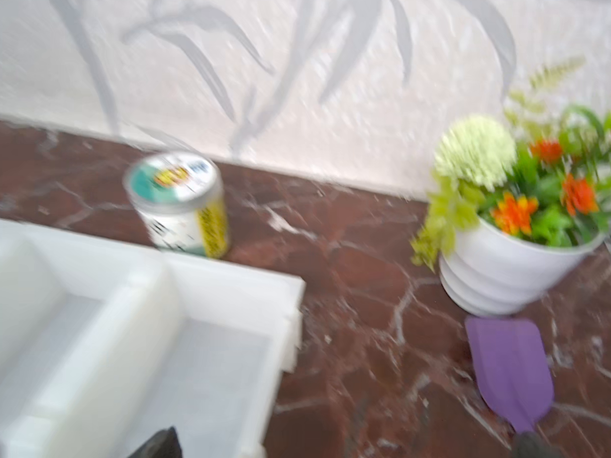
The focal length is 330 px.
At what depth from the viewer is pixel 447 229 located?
0.252 metres

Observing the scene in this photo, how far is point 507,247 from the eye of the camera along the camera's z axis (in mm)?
254

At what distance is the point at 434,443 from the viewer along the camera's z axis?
0.249 m

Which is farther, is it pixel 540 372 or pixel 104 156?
pixel 104 156

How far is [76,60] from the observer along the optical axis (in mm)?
546

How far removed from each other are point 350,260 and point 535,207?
7.60 inches

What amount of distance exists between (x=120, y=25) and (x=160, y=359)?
0.425 metres

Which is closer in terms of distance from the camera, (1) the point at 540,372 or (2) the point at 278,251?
(1) the point at 540,372

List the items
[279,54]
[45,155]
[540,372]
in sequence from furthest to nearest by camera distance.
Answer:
[45,155]
[279,54]
[540,372]

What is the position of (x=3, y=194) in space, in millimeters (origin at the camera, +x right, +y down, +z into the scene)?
(-356, -36, 447)

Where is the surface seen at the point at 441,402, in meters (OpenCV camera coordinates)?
(0.118, 0.140, 0.271)

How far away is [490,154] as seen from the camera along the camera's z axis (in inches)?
10.48

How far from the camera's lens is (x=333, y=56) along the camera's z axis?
0.440 metres

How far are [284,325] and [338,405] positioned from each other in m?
0.092

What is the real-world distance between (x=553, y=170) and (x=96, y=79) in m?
0.613

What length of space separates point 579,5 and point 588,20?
0.018m

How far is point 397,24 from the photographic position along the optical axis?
398mm

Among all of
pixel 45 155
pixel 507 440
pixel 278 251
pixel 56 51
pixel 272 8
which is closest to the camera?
pixel 507 440

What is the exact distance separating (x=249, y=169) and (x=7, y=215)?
0.275m

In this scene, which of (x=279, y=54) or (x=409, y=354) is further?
(x=279, y=54)

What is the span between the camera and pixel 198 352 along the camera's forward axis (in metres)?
0.301

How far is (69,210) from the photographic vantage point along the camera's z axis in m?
0.430

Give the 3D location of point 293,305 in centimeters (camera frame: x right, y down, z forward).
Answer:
(-0.7, 5.3, 24.6)
